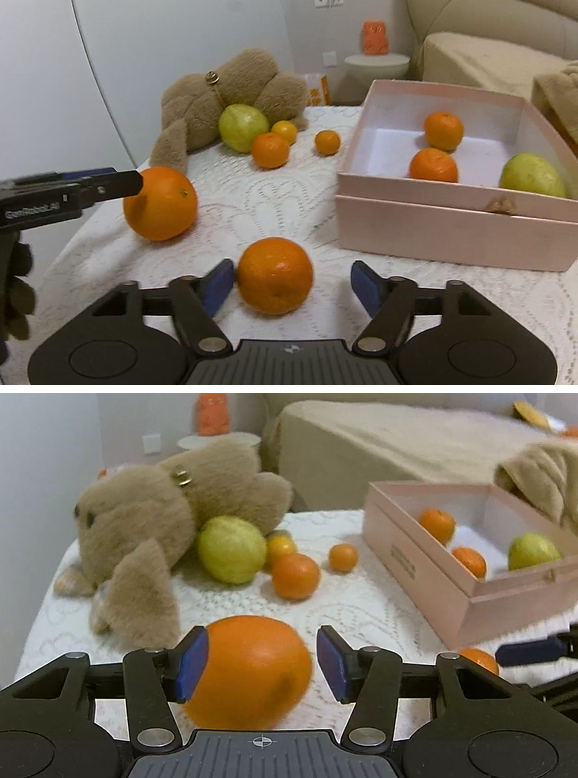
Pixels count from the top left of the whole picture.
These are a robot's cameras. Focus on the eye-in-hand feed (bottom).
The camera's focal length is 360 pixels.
Input: How far off is the large orange @ (248, 671) from whoever took this picture?
(a) 6.1 in
(b) 2.2 in
(c) 3.7 in
Output: a
Input: width check, the green fruit @ (231, 549) vs 4.3 in: is it wider
(a) No
(b) Yes
Output: a
